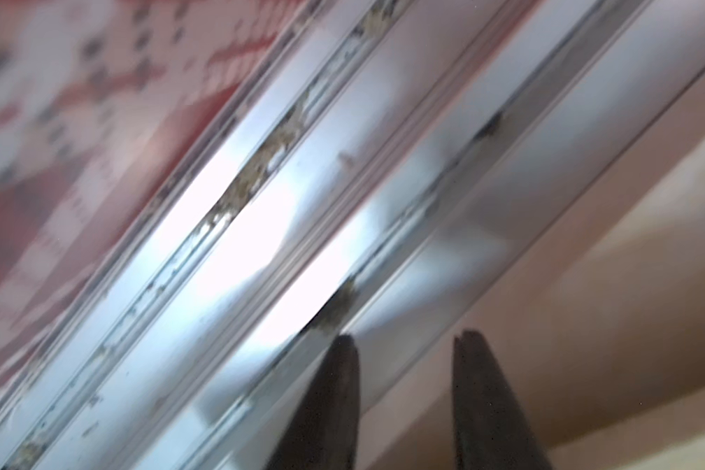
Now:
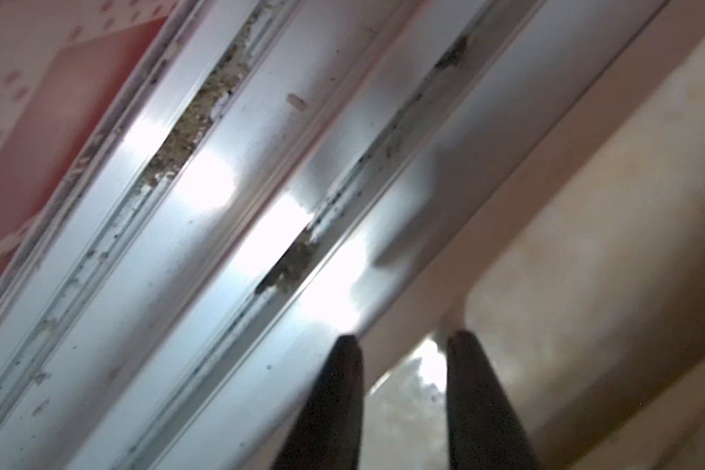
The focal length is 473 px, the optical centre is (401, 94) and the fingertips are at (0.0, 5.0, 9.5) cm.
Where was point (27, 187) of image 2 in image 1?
[113, 223]
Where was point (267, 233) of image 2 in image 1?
[313, 279]
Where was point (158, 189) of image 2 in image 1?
[216, 231]
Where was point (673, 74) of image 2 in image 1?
[685, 159]
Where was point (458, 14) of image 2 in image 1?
[496, 92]
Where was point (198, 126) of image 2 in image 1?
[257, 177]
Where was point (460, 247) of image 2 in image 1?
[487, 305]
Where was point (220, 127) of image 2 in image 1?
[276, 178]
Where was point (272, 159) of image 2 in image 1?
[320, 210]
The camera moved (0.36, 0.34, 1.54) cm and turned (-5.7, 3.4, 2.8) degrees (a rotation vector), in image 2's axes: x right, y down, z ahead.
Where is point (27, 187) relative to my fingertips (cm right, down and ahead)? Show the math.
In image 1: (113, 223)
Lens distortion: small
With the camera's turn undone = (113, 223) rotated by (5.7, -3.4, -2.8) degrees = (86, 192)
Parallax in x = 86 - 27 = 59 px
Pixels from centre = 86 - 401 = -315 px
Depth = (focal length * move right - pixels from centre * move ahead) / parallax = (473 * 0.36 - (-315) * 1.54) / 59 = (170.28 - (-485.1)) / 59 = 655.38 / 59 = 11.1 cm
Right of the camera ≈ -8.8 cm
Down from the camera ≈ 2.0 cm
Offset = (right, down, depth) - fingertips = (-8.8, 2.0, 11.1) - (0.0, 5.0, 9.5) = (-8.8, -3.0, 1.6) cm
Between the fingers? no
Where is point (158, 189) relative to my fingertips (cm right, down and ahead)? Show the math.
In image 1: (216, 231)
Lens distortion: small
With the camera's turn undone = (216, 231) rotated by (5.7, -3.4, -2.8) degrees = (194, 193)
Parallax in x = 194 - 158 = 36 px
Pixels from centre = 194 - 401 = -207 px
Depth = (focal length * move right - pixels from centre * move ahead) / parallax = (473 * 0.36 - (-207) * 1.54) / 36 = (170.28 - (-318.78)) / 36 = 489.06 / 36 = 13.6 cm
Right of the camera = (x - centre x) * depth / focal length = (158 - 401) * 13.6 / 473 = -7.0 cm
Down from the camera = (y - centre y) * depth / focal length = (189 - 94) * 13.6 / 473 = 2.7 cm
Offset = (right, down, depth) - fingertips = (-7.0, 2.7, 13.6) - (0.0, 5.0, 9.5) = (-7.0, -2.3, 4.1) cm
Between the fingers? no
